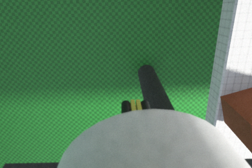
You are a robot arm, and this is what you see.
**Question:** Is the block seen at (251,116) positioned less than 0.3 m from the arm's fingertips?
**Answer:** yes

